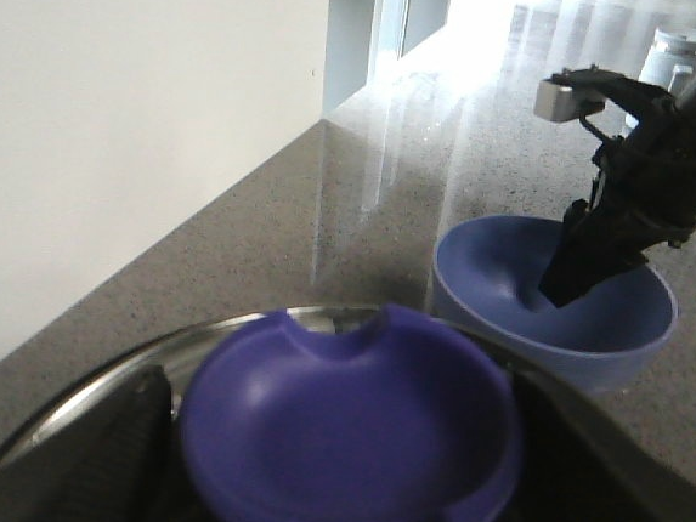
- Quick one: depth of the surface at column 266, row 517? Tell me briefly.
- 9.0 cm from the camera.
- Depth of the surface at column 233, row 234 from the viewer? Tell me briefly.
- Roughly 51.3 cm from the viewpoint.
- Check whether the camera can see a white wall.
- yes
